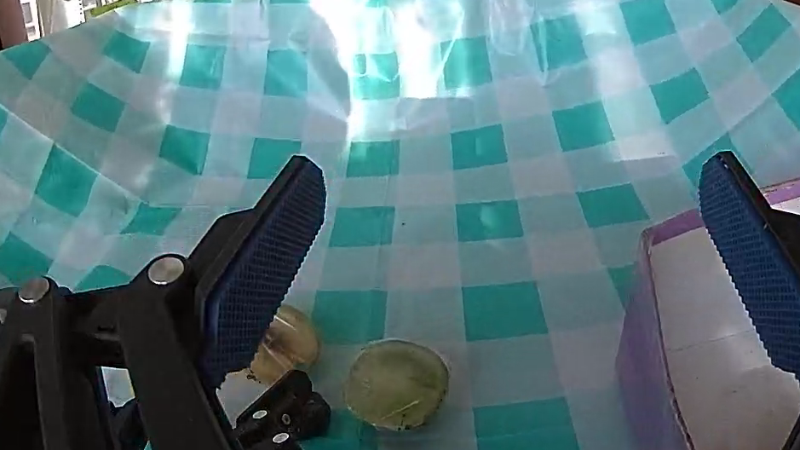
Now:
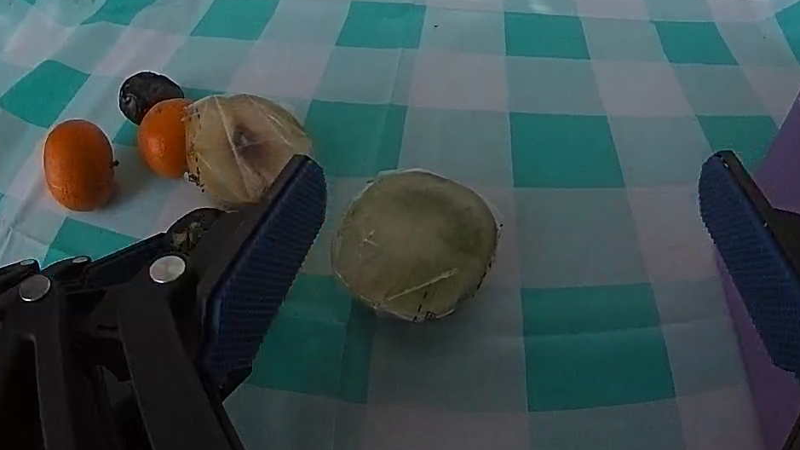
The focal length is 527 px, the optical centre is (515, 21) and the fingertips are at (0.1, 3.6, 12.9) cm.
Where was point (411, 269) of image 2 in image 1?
[393, 400]
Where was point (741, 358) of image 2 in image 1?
[634, 440]
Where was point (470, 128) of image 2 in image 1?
[434, 302]
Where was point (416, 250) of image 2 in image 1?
[395, 388]
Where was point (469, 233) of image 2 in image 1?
[428, 374]
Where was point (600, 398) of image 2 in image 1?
out of view
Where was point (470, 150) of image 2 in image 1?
[435, 319]
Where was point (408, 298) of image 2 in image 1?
[394, 417]
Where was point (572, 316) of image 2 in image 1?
[509, 422]
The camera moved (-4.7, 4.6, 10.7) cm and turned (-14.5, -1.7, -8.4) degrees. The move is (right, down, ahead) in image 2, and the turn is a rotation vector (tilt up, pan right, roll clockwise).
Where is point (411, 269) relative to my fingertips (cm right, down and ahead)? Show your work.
In image 1: (393, 400)
Lens distortion: too large to triangulate
Depth by eye ≈ 16.8 cm
Right of the camera ≈ -3.6 cm
Down from the camera ≈ 8.7 cm
From the fingertips = (right, down, depth) − fingertips = (-3.6, 8.7, 16.8) − (0.1, 3.6, 12.9) = (-3.7, 5.1, 3.9) cm
If I closed now, would that point be between the fingertips? no
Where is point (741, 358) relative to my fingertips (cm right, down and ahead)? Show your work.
In image 1: (634, 440)
Lens distortion: too large to triangulate
Depth by eye ≈ 16.7 cm
Right of the camera ≈ 9.2 cm
Down from the camera ≈ 13.7 cm
From the fingertips = (right, down, depth) − fingertips = (9.2, 13.7, 16.7) − (0.1, 3.6, 12.9) = (9.1, 10.1, 3.8) cm
If I closed now, would that point be between the fingertips? no
